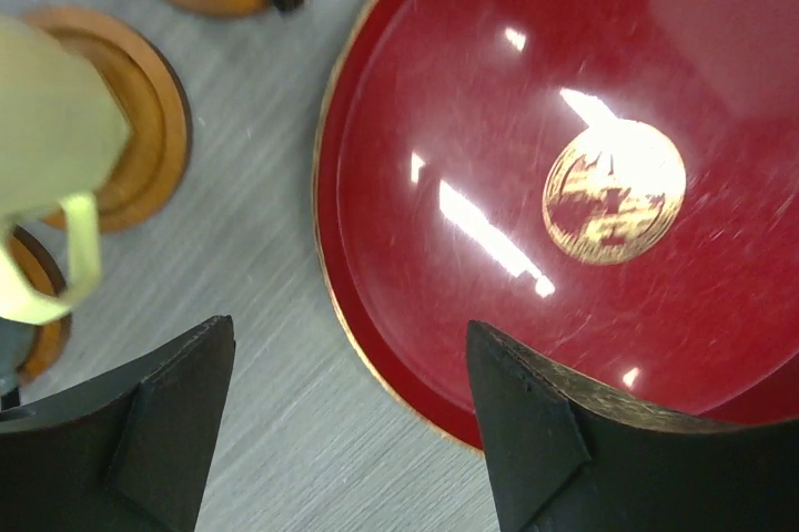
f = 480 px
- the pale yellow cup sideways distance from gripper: left 4.0 inches
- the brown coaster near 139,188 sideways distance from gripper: left 4.3 inches
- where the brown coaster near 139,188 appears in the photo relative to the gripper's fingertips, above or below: above
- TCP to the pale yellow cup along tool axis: 1.5 inches
